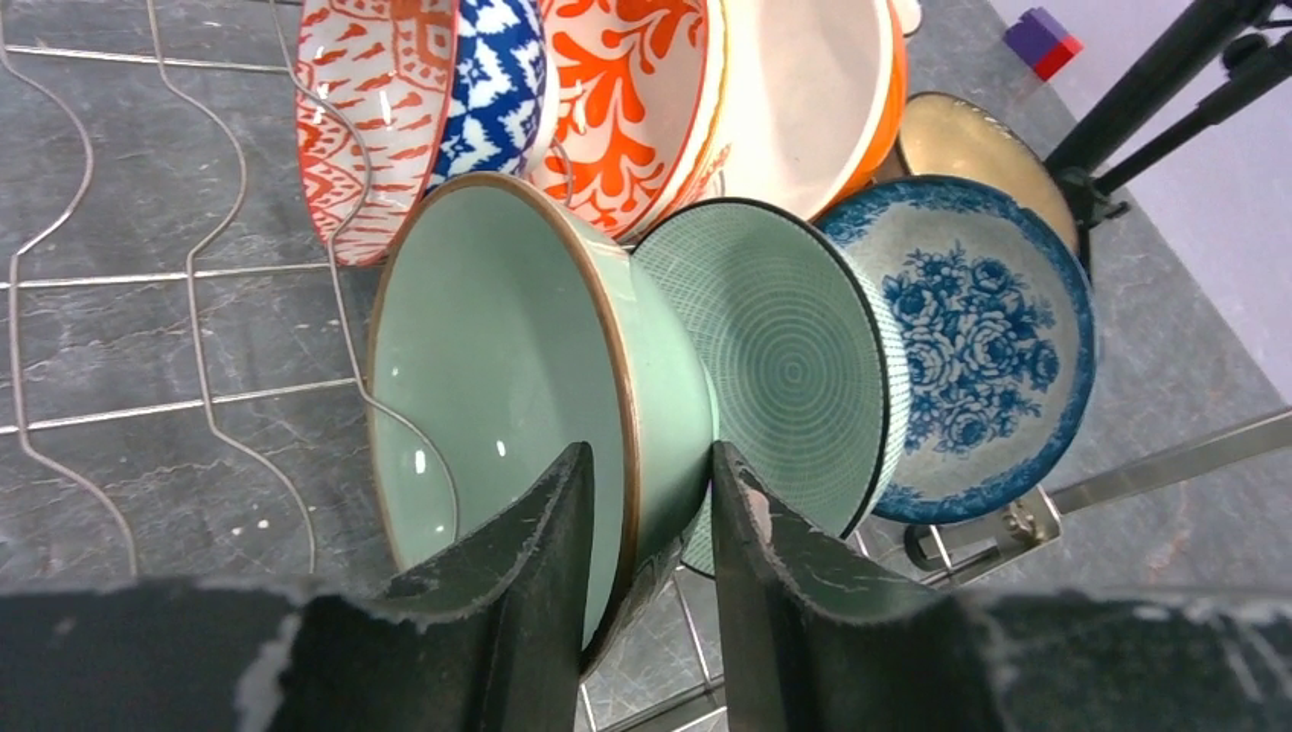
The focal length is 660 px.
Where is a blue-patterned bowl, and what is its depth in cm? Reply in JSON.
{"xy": [500, 72], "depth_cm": 16.8}
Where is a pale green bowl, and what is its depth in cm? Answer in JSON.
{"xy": [530, 354], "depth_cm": 17.3}
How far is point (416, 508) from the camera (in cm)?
18.1
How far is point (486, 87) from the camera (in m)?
0.165
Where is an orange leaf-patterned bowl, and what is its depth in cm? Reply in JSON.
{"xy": [634, 49], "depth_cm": 24.6}
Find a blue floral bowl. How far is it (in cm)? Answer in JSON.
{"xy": [971, 266], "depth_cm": 23.8}
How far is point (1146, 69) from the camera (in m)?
0.443
